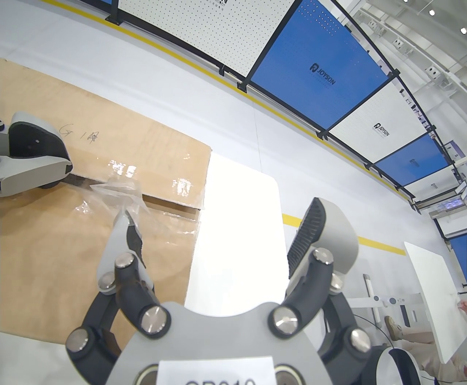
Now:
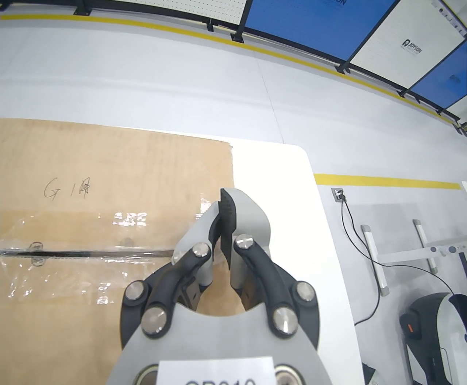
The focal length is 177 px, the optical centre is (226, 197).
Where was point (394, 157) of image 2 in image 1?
[353, 217]
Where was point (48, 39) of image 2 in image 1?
[75, 33]
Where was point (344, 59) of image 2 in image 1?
[324, 128]
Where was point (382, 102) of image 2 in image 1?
[349, 169]
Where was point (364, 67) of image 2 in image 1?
[339, 138]
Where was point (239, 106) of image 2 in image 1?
[230, 141]
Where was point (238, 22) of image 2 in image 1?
[245, 75]
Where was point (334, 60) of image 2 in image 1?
[316, 127]
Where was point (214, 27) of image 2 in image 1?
[225, 72]
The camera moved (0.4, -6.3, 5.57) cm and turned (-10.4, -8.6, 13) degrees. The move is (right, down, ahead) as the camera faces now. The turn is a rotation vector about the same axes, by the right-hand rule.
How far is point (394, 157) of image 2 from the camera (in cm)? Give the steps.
Match in image 1: (353, 217)
Lens distortion: too large to triangulate
Depth by eye ≈ 173.4 cm
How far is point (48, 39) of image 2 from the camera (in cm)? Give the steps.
Match in image 1: (75, 33)
Lens distortion: too large to triangulate
Depth by eye ≈ 113.9 cm
